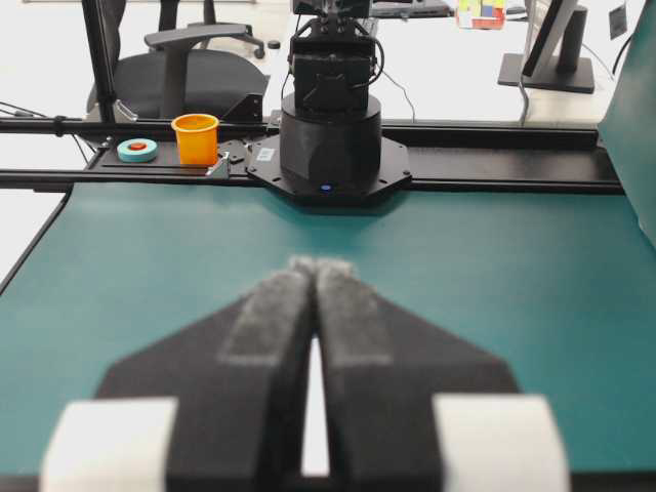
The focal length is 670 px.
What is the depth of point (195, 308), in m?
0.617
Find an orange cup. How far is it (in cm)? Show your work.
Location: (196, 137)
Edge pixels: (176, 140), (217, 140)
Span in the image = 217 - 176 = 41 px
Real span ≈ 5.3 cm
Distance = focal length * real span / span in the image = 670 * 5.3 / 41 = 86.6 cm
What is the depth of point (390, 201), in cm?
81.3
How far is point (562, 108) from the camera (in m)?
1.140
